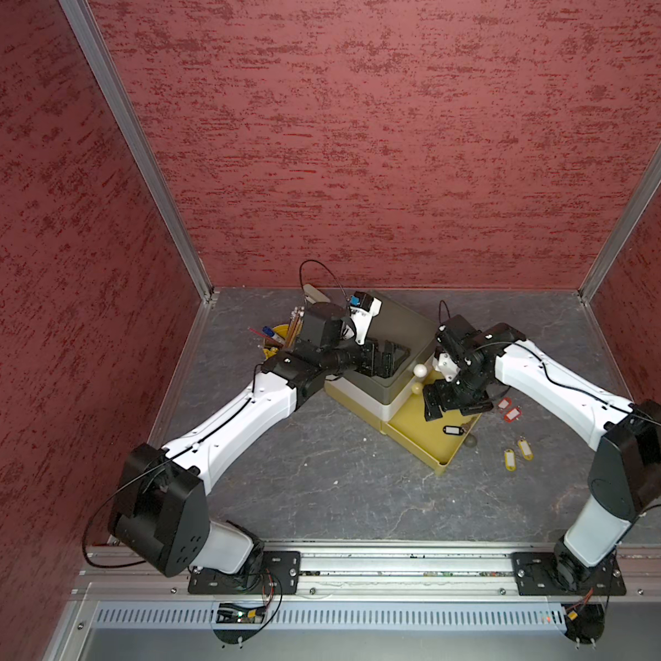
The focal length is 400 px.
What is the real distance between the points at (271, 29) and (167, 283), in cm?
65.0
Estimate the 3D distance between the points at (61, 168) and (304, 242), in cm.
55.7
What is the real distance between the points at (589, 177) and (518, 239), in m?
0.227
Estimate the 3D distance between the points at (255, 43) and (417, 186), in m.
0.449
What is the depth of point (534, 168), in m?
0.962
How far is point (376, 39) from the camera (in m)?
0.751
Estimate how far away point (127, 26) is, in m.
0.746
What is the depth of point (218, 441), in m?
0.473
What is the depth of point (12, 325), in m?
0.608
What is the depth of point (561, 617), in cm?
71.9
